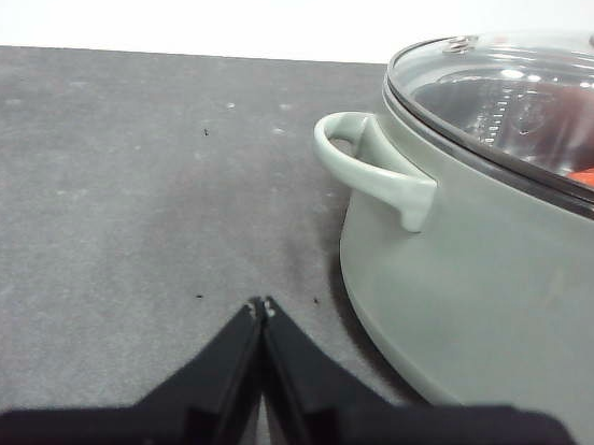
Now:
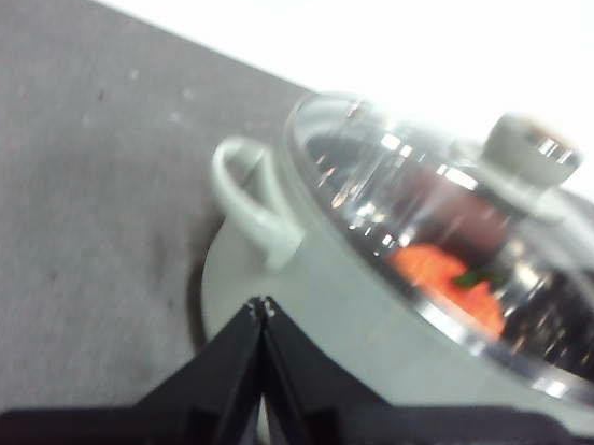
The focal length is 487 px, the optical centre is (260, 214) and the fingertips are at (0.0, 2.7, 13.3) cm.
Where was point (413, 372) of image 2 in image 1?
out of view
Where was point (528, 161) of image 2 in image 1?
out of view
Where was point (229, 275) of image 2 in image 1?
[367, 253]
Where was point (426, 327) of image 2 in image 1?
out of view
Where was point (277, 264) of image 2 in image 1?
[415, 221]
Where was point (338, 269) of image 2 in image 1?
[493, 204]
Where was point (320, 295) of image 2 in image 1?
[478, 240]
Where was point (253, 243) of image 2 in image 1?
[380, 204]
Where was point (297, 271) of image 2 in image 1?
[442, 221]
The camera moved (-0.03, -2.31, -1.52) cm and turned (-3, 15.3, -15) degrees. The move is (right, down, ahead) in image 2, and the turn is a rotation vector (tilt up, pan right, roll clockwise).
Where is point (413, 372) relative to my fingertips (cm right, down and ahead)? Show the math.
In image 1: out of view, so can't triangulate
Depth by eye ≈ 20.3 cm
Right of the camera = (x − centre x) × depth / focal length = (413 − 260) × 20.3 / 487 = 6.4 cm
Down from the camera = (y − centre y) × depth / focal length = (372 − 214) × 20.3 / 487 = 6.6 cm
From the fingertips = (right, down, depth) − fingertips = (6.4, 6.6, 20.3) − (0.0, 2.7, 13.3) = (6.4, 3.9, 7.0) cm
Between the fingers? no
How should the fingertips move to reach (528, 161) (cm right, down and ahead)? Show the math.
In image 1: out of view, so can't triangulate
Depth by eye ≈ 24.7 cm
Right of the camera = (x − centre x) × depth / focal length = (528 − 260) × 24.7 / 487 = 13.6 cm
Down from the camera = (y − centre y) × depth / focal length = (161 − 214) × 24.7 / 487 = -2.7 cm
From the fingertips = (right, down, depth) − fingertips = (13.6, -2.7, 24.7) − (0.0, 2.7, 13.3) = (13.6, -5.4, 11.4) cm
Between the fingers? no
